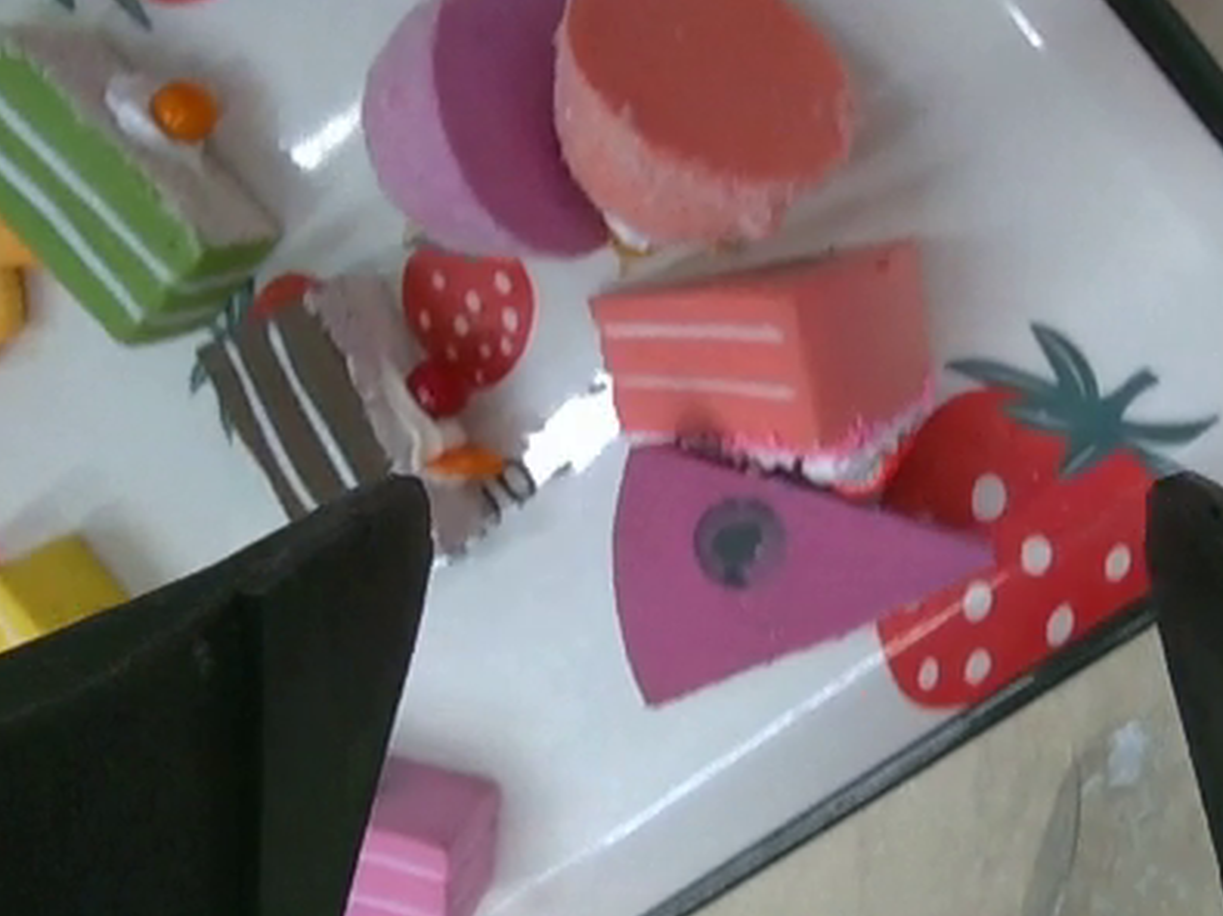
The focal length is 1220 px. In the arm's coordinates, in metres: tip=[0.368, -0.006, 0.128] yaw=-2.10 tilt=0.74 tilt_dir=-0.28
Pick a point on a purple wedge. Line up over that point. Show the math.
Purple wedge: at (775, 558)
Where the gripper would land: (881, 383)
Offset right in the picture ≈ -0.019 m
Offset up in the picture ≈ -0.033 m
Picture right, in the arm's axes = (cos(yaw), sin(yaw)) = (cos(-2.10), sin(-2.10)) = (-0.505, -0.863)
Picture up, in the arm's axes = (-sin(yaw), cos(yaw)) = (0.863, -0.505)
Move = offset right · picture right + offset up · picture up = -0.019 · (-0.505, -0.863) + (-0.033) · (0.863, -0.505) = (-0.019, 0.033) m
New position = tip + move = (0.368, -0.006) + (-0.019, 0.033) = (0.349, 0.027) m
Distance to move = √((-0.019)² + 0.033²) = 0.038 m
Already lined up (within 0.02 m)? 0.038 ≥ 0.02, so no
